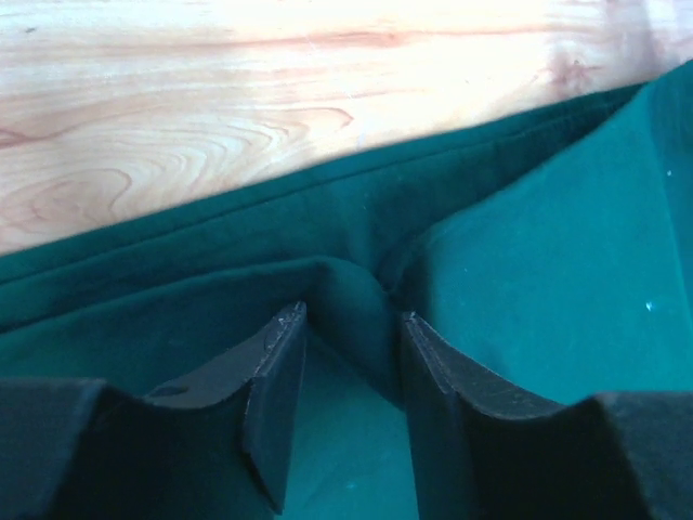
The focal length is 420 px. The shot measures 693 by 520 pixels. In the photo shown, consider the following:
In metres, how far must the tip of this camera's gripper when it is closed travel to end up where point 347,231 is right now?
0.04

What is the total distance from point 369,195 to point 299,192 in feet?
0.10

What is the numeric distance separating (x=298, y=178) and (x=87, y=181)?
68mm

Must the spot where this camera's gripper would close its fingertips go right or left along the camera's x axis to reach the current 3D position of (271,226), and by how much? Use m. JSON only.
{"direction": "left", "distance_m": 0.028}

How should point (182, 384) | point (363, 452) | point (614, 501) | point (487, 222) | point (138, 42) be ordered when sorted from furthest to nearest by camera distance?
1. point (487, 222)
2. point (363, 452)
3. point (138, 42)
4. point (182, 384)
5. point (614, 501)

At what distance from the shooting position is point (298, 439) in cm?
15.0

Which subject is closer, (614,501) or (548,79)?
(614,501)

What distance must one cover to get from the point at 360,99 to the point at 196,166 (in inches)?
2.93

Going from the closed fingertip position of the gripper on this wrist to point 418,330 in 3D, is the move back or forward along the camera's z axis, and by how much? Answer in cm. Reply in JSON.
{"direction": "back", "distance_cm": 2.9}

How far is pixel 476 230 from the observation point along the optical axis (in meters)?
0.19

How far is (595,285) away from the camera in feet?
0.75

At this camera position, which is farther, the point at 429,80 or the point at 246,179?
the point at 429,80

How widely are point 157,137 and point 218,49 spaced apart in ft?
0.13

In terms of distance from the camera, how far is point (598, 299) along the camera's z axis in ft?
0.75

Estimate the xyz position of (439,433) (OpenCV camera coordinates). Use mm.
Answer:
(17, 34, 84)

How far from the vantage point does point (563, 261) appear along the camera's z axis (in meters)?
0.21

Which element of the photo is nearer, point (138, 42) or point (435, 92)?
point (138, 42)

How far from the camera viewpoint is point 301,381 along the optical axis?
0.490 feet

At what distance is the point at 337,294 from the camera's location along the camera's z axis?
0.15 meters

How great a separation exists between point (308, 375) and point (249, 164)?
79 millimetres

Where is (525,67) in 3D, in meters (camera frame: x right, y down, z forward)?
(0.096, -0.109, 0.233)

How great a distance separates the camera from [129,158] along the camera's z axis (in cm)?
13.0

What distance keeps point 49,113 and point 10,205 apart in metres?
0.03

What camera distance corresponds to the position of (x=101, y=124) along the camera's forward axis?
126 millimetres

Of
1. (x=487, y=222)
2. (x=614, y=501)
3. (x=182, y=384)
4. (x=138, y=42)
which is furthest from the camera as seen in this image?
(x=487, y=222)

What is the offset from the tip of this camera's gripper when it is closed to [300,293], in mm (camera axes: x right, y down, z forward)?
(-18, -8, 1)

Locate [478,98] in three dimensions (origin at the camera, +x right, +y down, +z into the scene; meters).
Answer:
(0.063, -0.084, 0.213)
